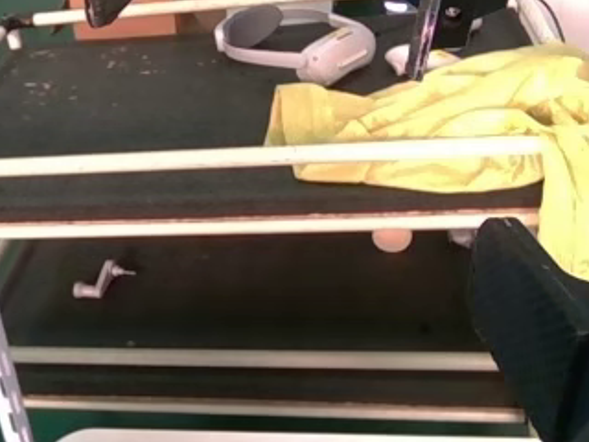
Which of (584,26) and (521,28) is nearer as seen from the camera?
(521,28)

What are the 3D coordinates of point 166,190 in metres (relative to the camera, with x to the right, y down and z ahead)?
(-0.198, -0.046, 1.205)

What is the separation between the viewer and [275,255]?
169.1 centimetres

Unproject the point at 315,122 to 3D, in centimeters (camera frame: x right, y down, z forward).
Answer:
(2.8, -15.6, 128.9)

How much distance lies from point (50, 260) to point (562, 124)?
1.060 meters

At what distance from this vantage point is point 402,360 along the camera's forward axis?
1414 mm

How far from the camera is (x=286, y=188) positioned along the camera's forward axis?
120.6cm

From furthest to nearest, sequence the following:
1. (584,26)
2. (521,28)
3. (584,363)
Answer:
(584,26) → (521,28) → (584,363)

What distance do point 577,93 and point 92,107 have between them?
83.8 centimetres

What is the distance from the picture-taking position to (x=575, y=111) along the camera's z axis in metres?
1.144

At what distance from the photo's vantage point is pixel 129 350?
144.0 cm

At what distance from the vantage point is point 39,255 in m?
1.704

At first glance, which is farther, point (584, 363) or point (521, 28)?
point (521, 28)

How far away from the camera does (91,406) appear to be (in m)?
1.376

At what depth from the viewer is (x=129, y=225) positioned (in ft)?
3.864

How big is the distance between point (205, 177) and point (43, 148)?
0.338 meters

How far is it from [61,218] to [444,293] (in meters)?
0.766

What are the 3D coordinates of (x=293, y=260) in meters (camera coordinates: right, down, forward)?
(-0.009, 0.081, 1.675)

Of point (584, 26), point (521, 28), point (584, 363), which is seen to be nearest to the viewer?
point (584, 363)

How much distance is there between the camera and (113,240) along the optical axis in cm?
174.0

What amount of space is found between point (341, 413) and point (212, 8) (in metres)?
0.936

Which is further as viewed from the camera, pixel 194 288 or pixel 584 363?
pixel 194 288

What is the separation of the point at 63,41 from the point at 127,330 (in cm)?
75.9
